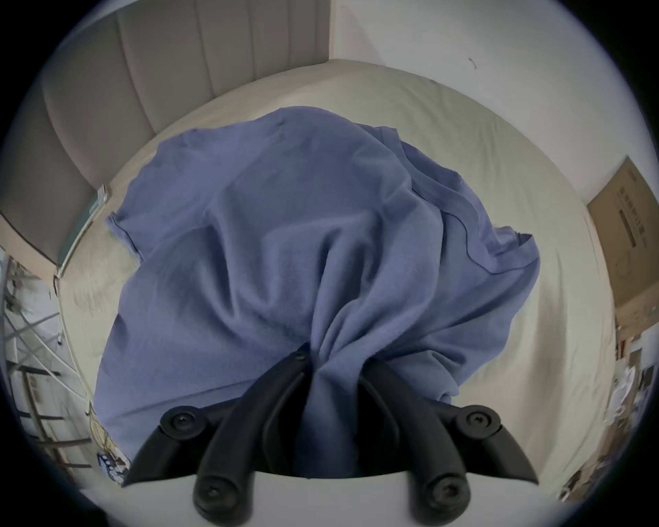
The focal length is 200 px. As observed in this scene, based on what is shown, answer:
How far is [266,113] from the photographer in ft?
0.709

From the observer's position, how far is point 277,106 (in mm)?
228

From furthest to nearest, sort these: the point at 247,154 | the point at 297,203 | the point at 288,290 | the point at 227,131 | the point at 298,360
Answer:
the point at 227,131 > the point at 247,154 > the point at 297,203 > the point at 288,290 > the point at 298,360

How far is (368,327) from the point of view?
0.089m

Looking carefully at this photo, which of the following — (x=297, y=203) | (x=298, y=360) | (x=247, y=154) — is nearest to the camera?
(x=298, y=360)

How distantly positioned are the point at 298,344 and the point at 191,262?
0.306 feet

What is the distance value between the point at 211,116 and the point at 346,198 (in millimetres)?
305

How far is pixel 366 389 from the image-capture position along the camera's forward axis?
0.220 feet

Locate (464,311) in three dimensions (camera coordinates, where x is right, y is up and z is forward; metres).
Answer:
(0.093, -0.032, 0.112)

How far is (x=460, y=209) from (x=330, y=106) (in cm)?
23.6

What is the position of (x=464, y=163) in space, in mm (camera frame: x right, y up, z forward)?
(170, 128, 188)

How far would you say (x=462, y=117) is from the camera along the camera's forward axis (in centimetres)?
28.1

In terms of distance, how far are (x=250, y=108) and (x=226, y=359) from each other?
335 millimetres

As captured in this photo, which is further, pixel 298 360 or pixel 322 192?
pixel 322 192

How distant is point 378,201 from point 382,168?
3.0 centimetres

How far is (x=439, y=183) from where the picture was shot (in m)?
0.147

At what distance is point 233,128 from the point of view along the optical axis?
183mm

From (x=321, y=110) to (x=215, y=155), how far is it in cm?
12.1

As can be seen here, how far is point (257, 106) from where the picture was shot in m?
0.232

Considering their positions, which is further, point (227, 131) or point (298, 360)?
point (227, 131)

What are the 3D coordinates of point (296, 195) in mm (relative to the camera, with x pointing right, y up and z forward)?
(-24, 51, 137)

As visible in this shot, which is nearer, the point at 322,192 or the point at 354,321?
the point at 354,321

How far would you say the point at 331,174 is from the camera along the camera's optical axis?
143 mm
